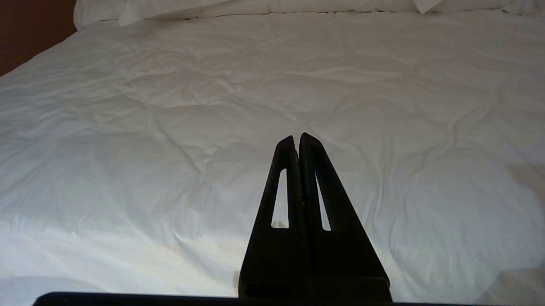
Which of the spot at [327, 91] and the spot at [423, 148] is at the greater distance from the camera? Reply in plain English.
Answer: The spot at [327, 91] is further.
Range to the spot at [127, 239] (inches)? Round it. Reply in plain English.
Answer: That's 16 inches.
What distance separates the spot at [79, 18] from the camera (inches)? Round it. Reply in plain English.
Answer: The depth is 44 inches.
How far is the spot at [38, 203] located from the spot at [38, 33] (inches)? Round it. Reply in plain English.
Answer: It comes to 66 inches.
I'm checking: the spot at [38, 203] further than 10 inches from the camera? (Y/N)
Answer: Y.
Depth of the spot at [38, 33] from the viewer (inches)? Round it. Reply in plain English.
Answer: It's roughly 62 inches from the lens.
